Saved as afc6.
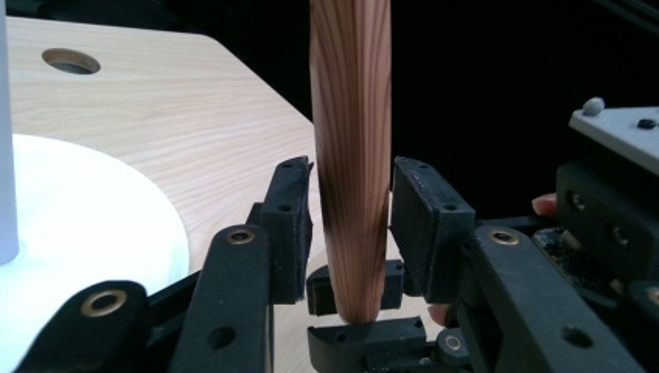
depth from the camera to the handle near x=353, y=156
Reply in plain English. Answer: Measured from the camera, the handle near x=353, y=156 is 82 millimeters away.
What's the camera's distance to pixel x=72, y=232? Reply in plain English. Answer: Seen from the camera, pixel x=72, y=232 lies at a depth of 219 millimeters.
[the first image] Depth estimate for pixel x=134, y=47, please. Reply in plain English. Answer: Pixel x=134, y=47 lies at roughly 434 millimeters from the camera.
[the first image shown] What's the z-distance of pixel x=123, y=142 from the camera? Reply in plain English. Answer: The distance between the lens and pixel x=123, y=142 is 309 millimeters.
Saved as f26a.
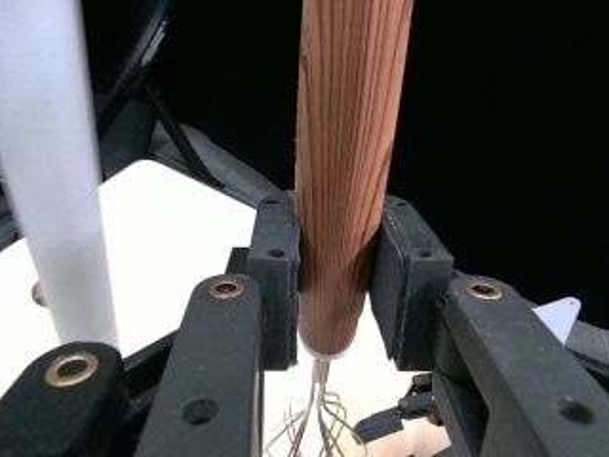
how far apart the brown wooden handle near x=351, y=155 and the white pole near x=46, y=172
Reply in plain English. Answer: The real-world distance between the brown wooden handle near x=351, y=155 and the white pole near x=46, y=172 is approximately 64 millimeters.
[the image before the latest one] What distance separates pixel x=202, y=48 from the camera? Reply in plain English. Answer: The picture puts pixel x=202, y=48 at a depth of 525 millimeters.
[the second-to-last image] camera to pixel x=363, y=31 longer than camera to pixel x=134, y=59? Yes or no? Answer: no
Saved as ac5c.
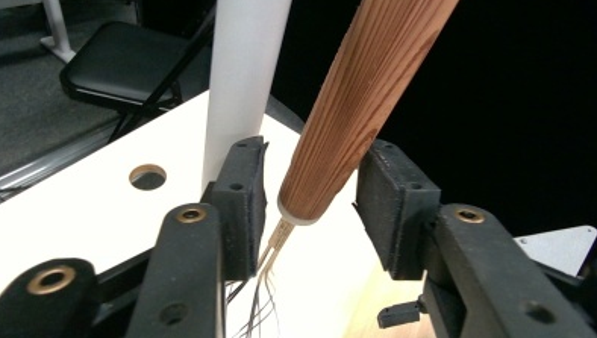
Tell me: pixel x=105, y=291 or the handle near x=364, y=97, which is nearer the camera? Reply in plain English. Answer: Of the handle near x=364, y=97 and pixel x=105, y=291, the one nearer the lens is pixel x=105, y=291.
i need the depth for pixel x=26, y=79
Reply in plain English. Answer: Pixel x=26, y=79 sits 1359 millimeters from the camera.
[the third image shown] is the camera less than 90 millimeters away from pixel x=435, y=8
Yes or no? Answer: yes
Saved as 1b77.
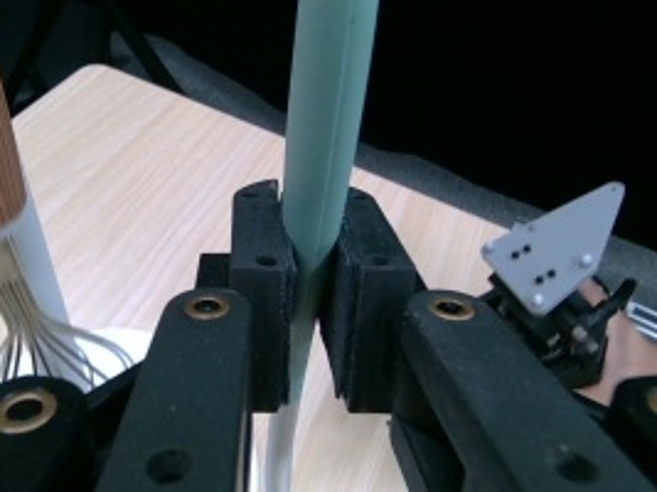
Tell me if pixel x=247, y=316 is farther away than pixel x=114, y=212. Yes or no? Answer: no
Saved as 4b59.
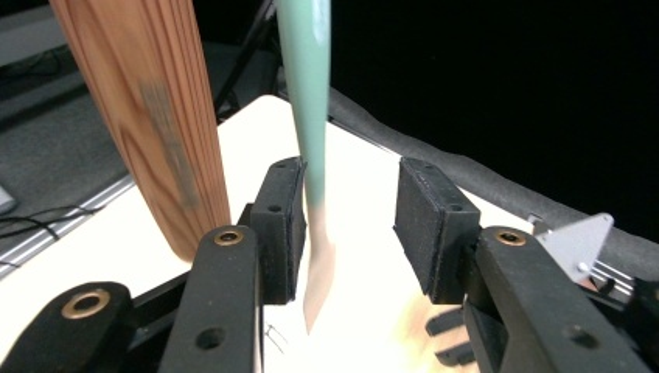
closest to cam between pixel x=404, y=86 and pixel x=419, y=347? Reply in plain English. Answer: For pixel x=404, y=86 versus pixel x=419, y=347, closer to the camera is pixel x=419, y=347.
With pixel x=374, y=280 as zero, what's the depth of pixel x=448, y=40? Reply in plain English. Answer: The depth offset of pixel x=448, y=40 relative to pixel x=374, y=280 is 628 millimeters.
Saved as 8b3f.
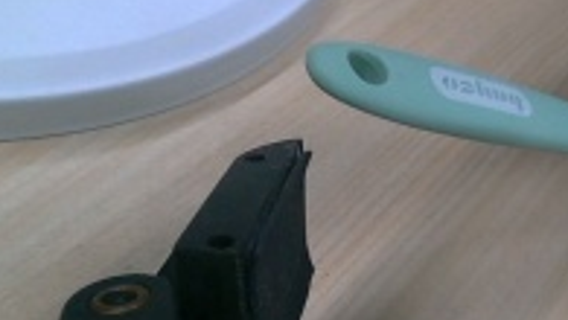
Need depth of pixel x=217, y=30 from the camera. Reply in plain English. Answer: Pixel x=217, y=30 sits 159 millimeters from the camera.
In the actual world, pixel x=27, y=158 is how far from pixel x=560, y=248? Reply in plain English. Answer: Going straight from pixel x=27, y=158 to pixel x=560, y=248 covers 127 millimeters.
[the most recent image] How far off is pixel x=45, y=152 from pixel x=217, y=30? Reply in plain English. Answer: In the real scene, pixel x=217, y=30 and pixel x=45, y=152 are separated by 47 millimeters, point to point.
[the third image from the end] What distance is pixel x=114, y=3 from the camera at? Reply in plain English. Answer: The picture puts pixel x=114, y=3 at a depth of 1296 millimeters.
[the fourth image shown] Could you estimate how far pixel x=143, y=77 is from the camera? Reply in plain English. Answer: The z-distance from the camera to pixel x=143, y=77 is 1584 millimeters.
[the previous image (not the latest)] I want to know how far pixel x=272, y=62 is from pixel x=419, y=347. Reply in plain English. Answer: In the real scene, pixel x=272, y=62 and pixel x=419, y=347 are separated by 1062 millimeters, point to point.
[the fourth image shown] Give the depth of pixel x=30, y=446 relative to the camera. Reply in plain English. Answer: Looking through the camera, pixel x=30, y=446 is about 52 millimeters away.
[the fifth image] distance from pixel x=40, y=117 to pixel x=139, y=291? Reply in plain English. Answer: Going straight from pixel x=40, y=117 to pixel x=139, y=291 covers 1497 millimeters.
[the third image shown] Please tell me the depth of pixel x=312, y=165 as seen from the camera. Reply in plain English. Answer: The depth of pixel x=312, y=165 is 103 millimeters.
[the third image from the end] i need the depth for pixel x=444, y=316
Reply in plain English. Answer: The distance between the camera and pixel x=444, y=316 comes out to 79 millimeters.
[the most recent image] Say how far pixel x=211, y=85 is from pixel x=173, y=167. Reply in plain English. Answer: The estimated distance from pixel x=173, y=167 to pixel x=211, y=85 is 23 millimeters.
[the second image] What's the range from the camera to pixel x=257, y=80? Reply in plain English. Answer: The z-distance from the camera to pixel x=257, y=80 is 1353 millimeters.
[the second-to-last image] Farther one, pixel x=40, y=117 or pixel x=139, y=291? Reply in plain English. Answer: Measured from the camera, the farther of pixel x=40, y=117 and pixel x=139, y=291 is pixel x=40, y=117.
